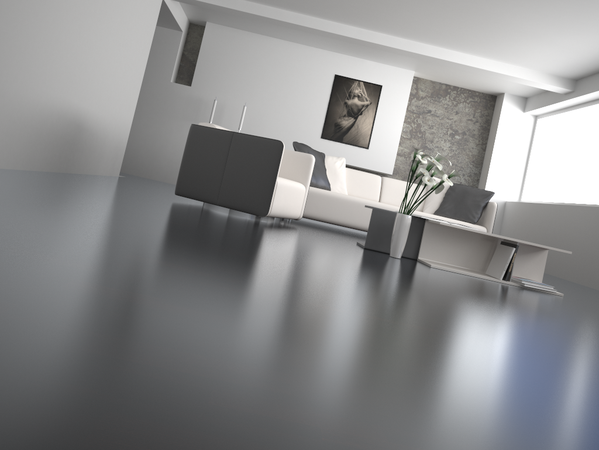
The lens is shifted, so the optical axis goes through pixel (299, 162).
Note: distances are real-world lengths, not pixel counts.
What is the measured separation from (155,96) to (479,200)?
482 cm

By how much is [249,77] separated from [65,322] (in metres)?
7.11

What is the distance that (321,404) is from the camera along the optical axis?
0.76 m

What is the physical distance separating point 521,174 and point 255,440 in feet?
26.6

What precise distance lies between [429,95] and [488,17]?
2.87 meters

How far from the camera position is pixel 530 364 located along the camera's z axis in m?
1.31

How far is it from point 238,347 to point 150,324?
167 mm

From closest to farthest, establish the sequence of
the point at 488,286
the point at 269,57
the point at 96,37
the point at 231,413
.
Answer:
the point at 231,413, the point at 488,286, the point at 96,37, the point at 269,57

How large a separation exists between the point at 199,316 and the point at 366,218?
4.35 meters

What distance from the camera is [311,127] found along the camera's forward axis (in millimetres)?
7799

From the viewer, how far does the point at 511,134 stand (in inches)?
313

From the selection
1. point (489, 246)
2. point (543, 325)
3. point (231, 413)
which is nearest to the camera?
point (231, 413)

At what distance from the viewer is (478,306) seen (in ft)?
7.03

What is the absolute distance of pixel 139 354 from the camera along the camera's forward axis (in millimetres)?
792

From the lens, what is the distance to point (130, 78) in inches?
230

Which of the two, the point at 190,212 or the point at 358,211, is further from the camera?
the point at 358,211

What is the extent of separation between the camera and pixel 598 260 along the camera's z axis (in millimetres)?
5440

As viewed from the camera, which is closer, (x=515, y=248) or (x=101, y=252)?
(x=101, y=252)

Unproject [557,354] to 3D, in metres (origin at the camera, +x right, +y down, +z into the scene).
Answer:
(0.76, 0.56, 1.52)

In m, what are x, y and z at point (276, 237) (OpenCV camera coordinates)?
(-0.14, 0.45, 3.17)

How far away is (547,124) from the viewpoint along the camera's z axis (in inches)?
314

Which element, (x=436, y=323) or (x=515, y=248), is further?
(x=515, y=248)

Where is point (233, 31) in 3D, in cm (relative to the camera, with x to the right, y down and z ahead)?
(-100, -198, 781)
